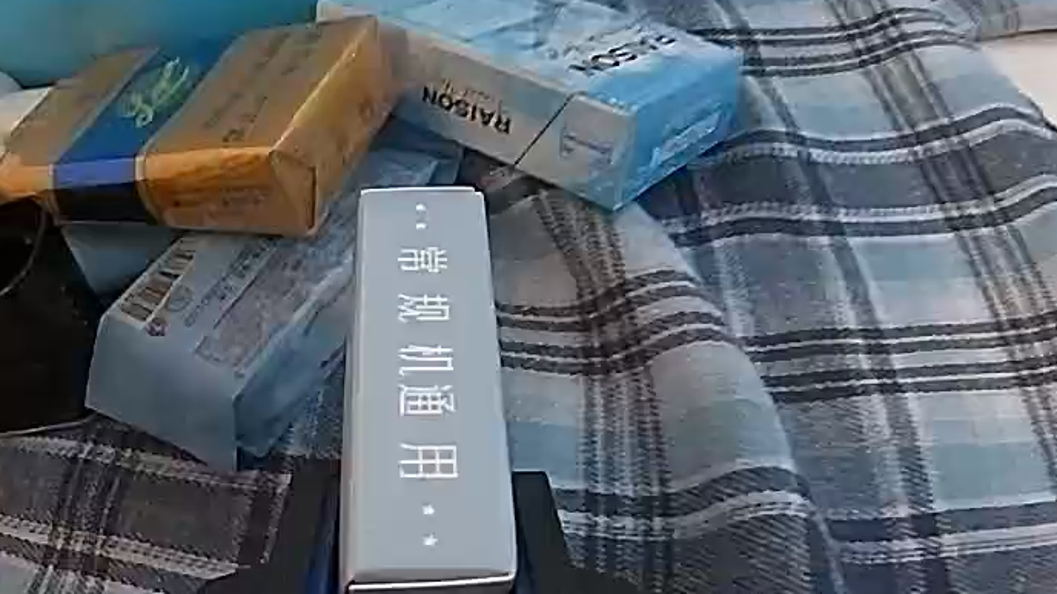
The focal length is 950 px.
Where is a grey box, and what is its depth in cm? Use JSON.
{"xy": [429, 537], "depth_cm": 9.6}
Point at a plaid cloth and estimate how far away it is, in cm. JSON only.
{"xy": [916, 435], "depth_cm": 15.4}
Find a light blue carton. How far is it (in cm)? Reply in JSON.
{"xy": [583, 95], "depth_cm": 18.1}
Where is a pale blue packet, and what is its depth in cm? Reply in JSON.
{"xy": [232, 330], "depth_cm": 17.4}
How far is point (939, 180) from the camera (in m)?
0.196
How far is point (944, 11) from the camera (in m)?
0.234
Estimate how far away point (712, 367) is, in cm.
15.8
